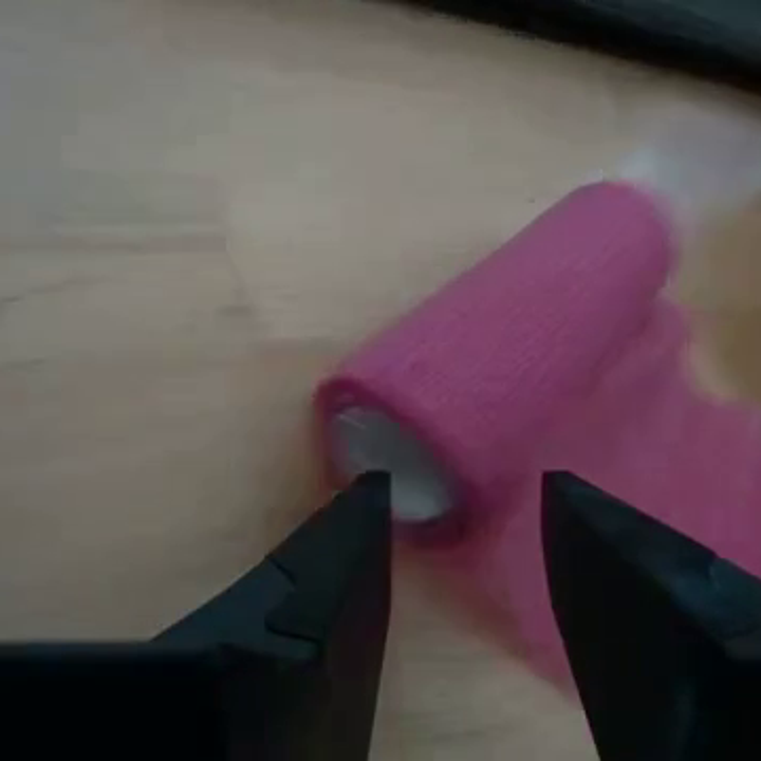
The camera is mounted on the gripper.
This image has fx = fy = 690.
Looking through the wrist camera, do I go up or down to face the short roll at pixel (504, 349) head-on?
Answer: Up
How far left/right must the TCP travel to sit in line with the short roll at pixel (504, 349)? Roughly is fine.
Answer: 9mm right
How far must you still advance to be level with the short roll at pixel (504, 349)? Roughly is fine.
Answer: 28mm
